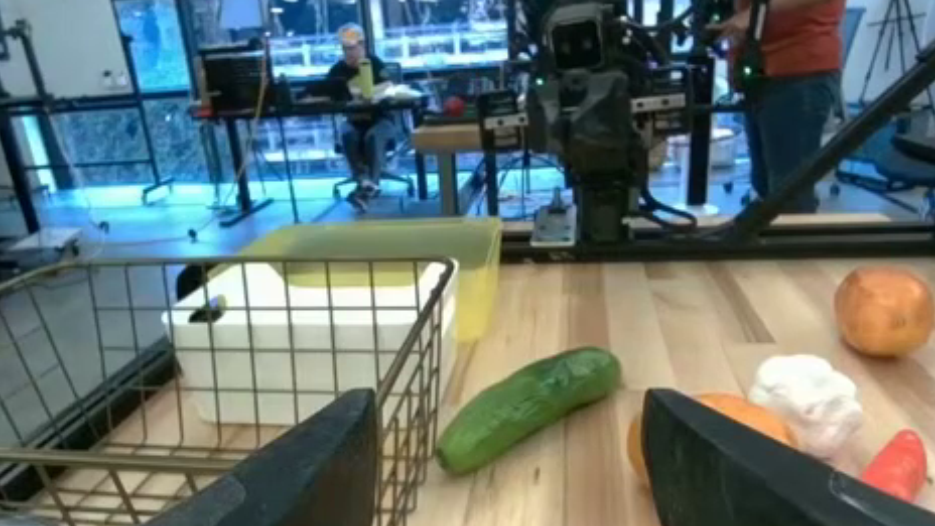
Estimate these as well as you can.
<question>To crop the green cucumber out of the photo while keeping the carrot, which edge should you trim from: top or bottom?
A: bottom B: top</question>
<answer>B</answer>
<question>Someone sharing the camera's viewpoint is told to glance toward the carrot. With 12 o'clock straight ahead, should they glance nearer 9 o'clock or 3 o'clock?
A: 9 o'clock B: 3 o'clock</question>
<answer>B</answer>
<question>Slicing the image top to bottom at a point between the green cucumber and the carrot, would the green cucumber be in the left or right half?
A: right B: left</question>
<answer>B</answer>
